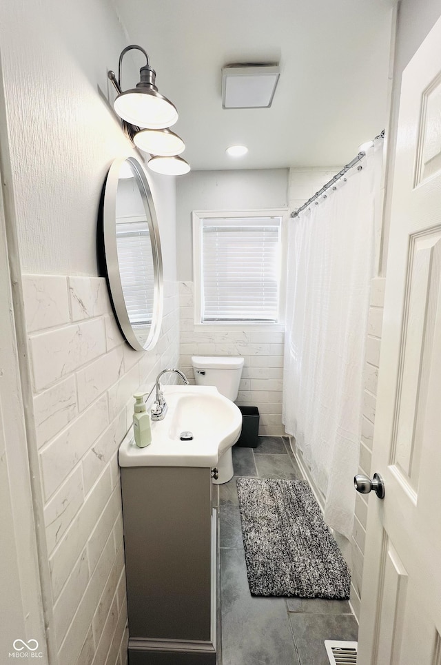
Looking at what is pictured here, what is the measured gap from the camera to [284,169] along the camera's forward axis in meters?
2.41

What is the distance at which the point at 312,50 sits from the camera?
1181 millimetres

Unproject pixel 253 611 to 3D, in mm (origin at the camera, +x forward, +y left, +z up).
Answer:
(1295, -150, -1283)

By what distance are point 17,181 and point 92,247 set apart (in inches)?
12.7

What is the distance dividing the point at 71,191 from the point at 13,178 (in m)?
0.23

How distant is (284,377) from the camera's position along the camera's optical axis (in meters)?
2.59

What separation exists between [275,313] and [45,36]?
229cm

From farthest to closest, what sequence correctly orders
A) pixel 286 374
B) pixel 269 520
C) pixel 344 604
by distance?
1. pixel 286 374
2. pixel 269 520
3. pixel 344 604

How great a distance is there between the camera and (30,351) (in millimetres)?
505

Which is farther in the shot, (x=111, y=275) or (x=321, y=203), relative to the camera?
(x=321, y=203)

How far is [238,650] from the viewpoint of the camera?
1.16 metres

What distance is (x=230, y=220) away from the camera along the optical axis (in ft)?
8.27

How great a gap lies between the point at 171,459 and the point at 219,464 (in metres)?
1.25

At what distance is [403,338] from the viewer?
0.65 meters

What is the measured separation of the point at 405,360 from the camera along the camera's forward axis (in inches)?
25.4

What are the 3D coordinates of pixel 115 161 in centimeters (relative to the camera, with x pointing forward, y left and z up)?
(92, 34, 56)

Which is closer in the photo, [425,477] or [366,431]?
[425,477]

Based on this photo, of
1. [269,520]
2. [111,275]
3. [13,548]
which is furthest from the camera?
[269,520]

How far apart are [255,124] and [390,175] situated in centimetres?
99

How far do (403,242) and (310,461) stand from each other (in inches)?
67.5

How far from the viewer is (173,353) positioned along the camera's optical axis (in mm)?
2271

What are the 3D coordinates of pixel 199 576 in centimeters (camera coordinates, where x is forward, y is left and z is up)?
(105, 8, -91)
